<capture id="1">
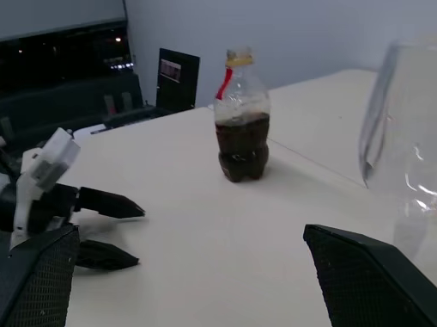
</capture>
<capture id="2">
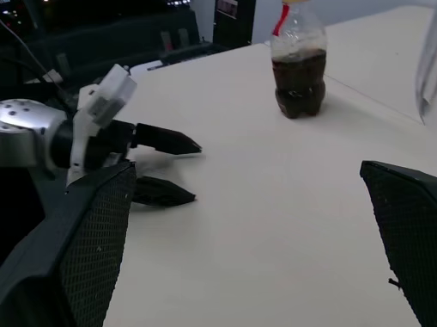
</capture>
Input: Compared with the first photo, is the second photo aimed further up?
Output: no
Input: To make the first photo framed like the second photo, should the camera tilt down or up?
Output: down
